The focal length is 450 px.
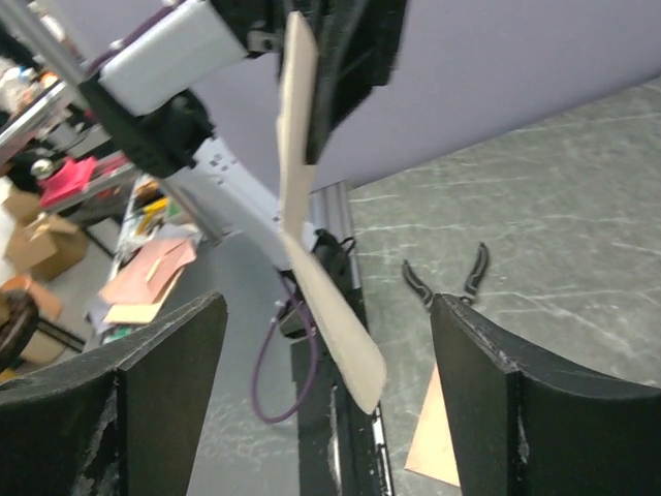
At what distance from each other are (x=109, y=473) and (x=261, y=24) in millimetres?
310

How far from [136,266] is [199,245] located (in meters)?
0.138

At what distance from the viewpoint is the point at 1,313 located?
52.94 inches

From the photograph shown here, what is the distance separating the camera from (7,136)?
82.9 cm

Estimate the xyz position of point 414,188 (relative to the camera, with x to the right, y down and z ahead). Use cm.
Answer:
(15.8, -11.1, 83.5)

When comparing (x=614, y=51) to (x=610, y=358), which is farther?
(x=614, y=51)

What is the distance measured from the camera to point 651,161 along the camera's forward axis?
0.665 meters

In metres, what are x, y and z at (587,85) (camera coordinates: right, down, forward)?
(0.470, -0.298, 0.796)

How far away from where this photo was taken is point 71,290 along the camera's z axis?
2646 millimetres

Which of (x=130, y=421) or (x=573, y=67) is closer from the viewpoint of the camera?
(x=130, y=421)

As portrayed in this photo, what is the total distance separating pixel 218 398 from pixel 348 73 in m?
0.611

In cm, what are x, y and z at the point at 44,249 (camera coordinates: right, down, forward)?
(-166.7, 0.9, 265.5)

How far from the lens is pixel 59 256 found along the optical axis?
2.733m

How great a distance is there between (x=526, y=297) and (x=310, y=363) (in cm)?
32.7

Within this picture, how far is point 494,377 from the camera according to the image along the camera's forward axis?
0.087 m

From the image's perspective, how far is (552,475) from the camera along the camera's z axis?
2.55 inches

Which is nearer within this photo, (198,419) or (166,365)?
(166,365)

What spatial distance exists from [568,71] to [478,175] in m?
0.242

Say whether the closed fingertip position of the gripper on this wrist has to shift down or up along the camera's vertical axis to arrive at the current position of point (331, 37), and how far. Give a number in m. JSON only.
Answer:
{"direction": "up", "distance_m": 0.104}

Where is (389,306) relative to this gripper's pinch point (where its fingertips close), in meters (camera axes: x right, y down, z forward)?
(0.093, 0.072, 0.541)

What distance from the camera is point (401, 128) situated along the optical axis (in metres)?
0.837

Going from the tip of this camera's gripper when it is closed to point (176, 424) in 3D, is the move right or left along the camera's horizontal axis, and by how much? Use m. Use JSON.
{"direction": "left", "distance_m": 0.037}

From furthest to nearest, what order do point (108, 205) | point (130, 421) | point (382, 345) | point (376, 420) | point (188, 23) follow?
point (108, 205) → point (382, 345) → point (376, 420) → point (188, 23) → point (130, 421)

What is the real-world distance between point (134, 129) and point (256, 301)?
1.336ft

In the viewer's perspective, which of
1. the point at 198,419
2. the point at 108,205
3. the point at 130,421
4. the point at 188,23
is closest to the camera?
the point at 130,421

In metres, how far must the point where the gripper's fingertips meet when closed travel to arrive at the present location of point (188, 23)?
0.301

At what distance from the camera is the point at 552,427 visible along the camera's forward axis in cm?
6.3
